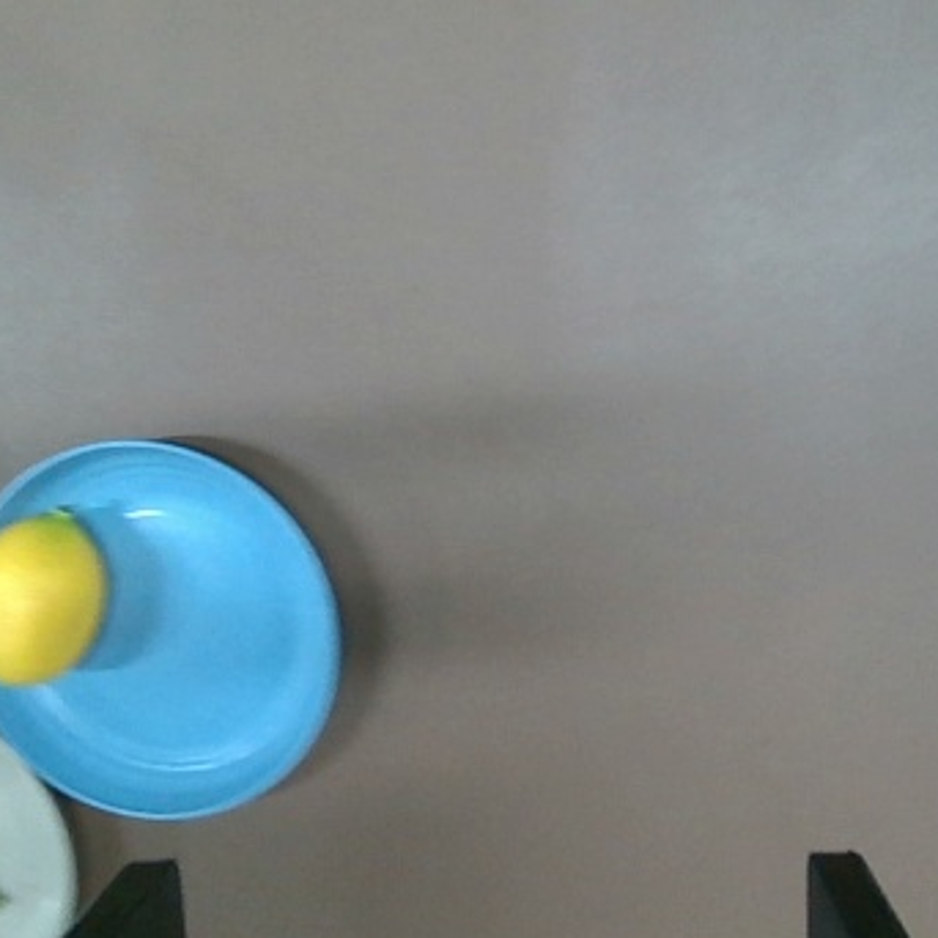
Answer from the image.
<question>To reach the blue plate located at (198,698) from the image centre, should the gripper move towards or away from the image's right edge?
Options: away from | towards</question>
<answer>away from</answer>
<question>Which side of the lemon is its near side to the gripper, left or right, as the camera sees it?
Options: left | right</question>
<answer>right</answer>
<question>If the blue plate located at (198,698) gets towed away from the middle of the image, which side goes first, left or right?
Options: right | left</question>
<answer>left</answer>
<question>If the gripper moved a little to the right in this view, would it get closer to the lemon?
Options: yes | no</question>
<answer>no</answer>
